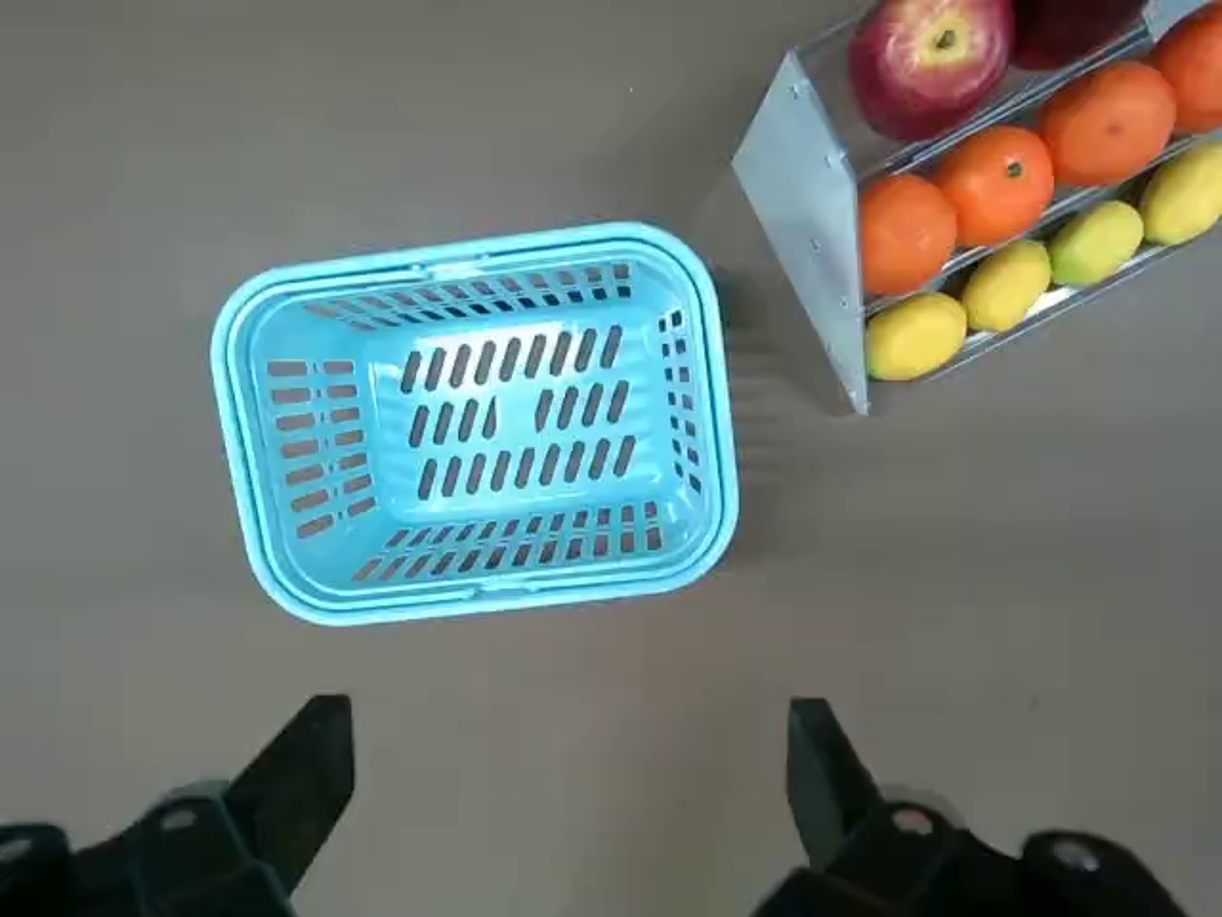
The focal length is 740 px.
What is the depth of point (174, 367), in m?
0.647
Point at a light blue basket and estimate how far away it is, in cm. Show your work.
Location: (470, 260)
Edge pixels: (227, 459), (729, 396)
Span in pixels = sqrt((729 - 227)^2 + (459 - 396)^2) = 506 px
Actual span ≈ 32.1 cm
Distance = focal length * actual span / span in pixels = 740 * 32.1 / 506 = 46.9 cm
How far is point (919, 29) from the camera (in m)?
0.358
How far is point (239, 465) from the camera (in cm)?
47.2
